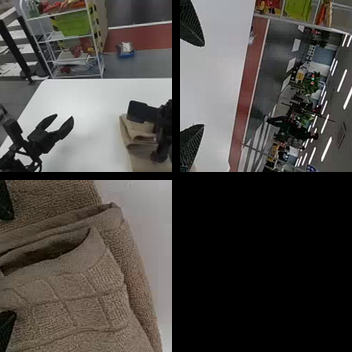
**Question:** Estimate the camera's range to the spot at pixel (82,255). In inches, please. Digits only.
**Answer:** 8.2

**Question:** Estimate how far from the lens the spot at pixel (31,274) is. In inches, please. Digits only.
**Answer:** 8.4

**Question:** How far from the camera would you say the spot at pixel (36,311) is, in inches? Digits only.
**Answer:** 8.2

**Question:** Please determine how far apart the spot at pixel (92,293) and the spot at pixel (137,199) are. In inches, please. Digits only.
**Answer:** 4.1

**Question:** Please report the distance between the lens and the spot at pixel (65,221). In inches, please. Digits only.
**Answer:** 8.1

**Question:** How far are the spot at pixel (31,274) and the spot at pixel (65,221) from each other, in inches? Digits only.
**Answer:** 2.3

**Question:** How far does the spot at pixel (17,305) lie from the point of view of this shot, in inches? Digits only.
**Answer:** 8.2

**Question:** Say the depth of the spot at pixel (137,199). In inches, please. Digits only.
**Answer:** 8.8

